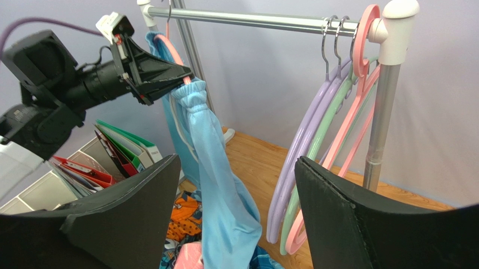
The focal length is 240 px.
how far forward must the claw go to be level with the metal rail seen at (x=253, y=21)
Roughly 280 mm ahead of the tips.
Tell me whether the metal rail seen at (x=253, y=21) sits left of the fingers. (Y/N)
N
